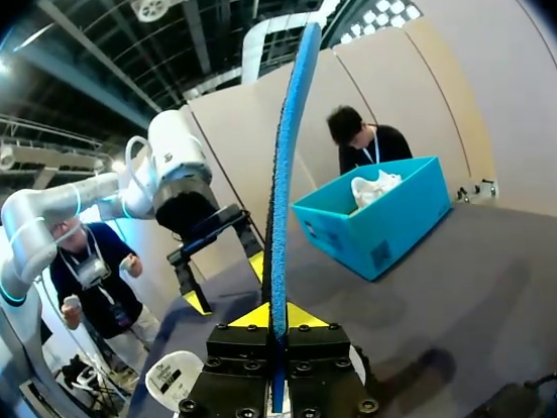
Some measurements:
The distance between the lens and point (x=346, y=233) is 37 cm.
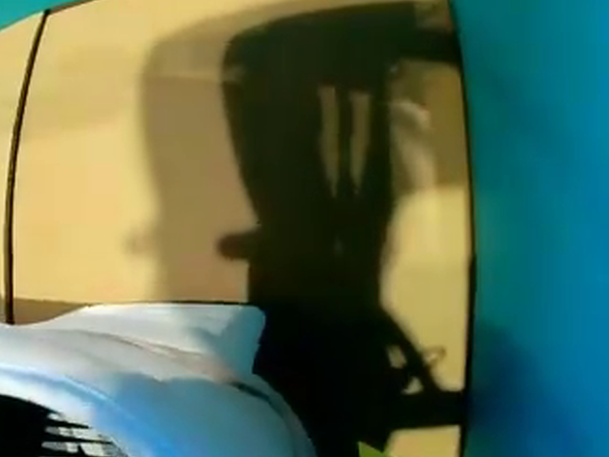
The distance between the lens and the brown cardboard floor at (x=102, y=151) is 16 cm.
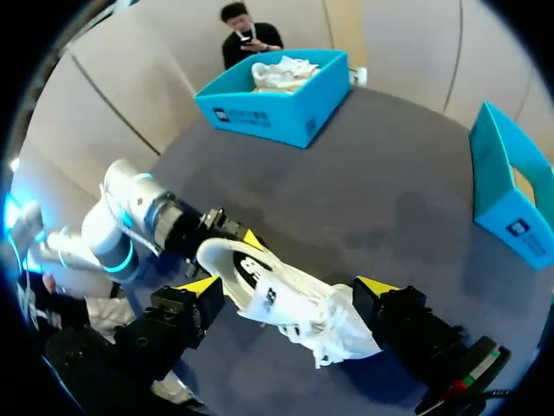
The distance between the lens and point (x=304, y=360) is 23 cm.
